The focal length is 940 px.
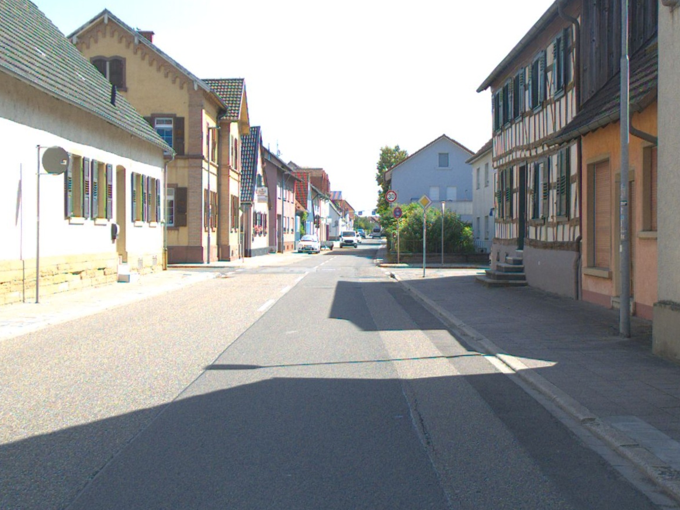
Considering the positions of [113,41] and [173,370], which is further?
[113,41]

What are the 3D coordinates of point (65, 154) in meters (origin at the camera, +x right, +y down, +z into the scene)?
(-5.88, -2.06, 20.37)

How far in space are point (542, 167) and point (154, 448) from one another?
1953 centimetres

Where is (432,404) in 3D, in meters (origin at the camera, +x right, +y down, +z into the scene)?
(0.84, 1.28, 8.49)

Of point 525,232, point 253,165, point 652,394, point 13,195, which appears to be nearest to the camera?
point 652,394

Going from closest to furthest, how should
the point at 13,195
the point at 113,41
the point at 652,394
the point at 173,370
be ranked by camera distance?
the point at 652,394
the point at 173,370
the point at 13,195
the point at 113,41

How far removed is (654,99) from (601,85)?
20.5 ft

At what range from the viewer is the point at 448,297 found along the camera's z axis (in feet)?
74.3

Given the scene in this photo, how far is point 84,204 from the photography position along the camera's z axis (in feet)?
82.2

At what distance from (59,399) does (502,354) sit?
5680mm

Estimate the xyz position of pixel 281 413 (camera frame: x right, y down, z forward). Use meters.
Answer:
(-0.50, 1.28, 8.05)

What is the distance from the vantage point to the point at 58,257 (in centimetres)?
2275

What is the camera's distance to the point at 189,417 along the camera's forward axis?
25.6ft

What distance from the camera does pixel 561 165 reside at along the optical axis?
2169 cm

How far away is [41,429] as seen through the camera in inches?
293

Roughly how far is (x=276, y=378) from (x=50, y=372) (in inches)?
102

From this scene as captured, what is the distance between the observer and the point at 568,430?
737 centimetres

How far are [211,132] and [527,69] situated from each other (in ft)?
87.6

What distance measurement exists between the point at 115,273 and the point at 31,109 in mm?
8394

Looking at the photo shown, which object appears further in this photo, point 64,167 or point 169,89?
point 169,89

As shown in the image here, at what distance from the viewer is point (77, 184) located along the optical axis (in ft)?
81.9

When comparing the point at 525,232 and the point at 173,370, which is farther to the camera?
the point at 525,232

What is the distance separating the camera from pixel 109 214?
27.6 metres
